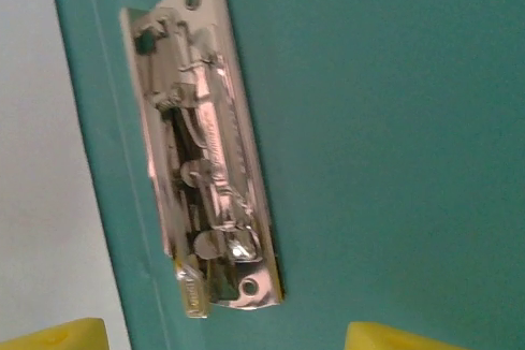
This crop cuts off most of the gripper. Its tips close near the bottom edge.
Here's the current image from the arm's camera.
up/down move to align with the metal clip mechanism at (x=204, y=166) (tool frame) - Up 1 in.
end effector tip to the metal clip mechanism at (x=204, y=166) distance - 2 in.
